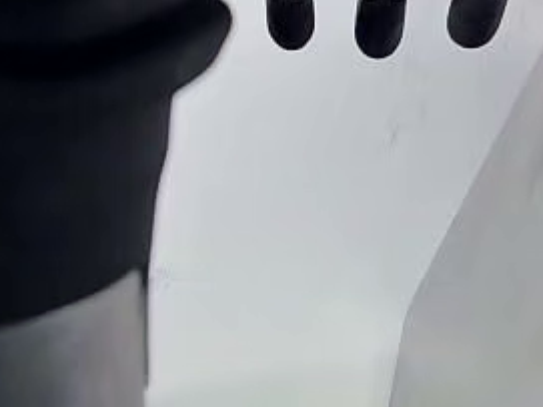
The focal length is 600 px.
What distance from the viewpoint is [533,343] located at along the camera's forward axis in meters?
0.360

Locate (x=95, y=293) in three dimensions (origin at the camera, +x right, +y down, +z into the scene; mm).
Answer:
(-19, 9, 66)

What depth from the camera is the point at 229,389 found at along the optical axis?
654mm

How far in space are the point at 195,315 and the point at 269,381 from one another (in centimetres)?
10.9

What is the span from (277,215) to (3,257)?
2.246 feet

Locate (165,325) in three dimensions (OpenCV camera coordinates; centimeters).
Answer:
(-11.7, 13.3, 69.2)

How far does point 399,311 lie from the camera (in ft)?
2.217

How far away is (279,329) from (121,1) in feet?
2.116

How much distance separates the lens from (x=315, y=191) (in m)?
0.754

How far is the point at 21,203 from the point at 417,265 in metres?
0.666

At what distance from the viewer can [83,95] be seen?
5.3 cm

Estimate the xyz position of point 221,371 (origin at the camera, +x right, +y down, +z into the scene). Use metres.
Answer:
(-0.052, 0.175, 0.664)

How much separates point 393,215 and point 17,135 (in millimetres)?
697

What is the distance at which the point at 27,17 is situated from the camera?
0.049 m

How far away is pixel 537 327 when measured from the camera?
1.182 ft

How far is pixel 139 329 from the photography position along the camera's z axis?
75 millimetres

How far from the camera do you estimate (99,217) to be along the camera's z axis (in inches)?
2.42
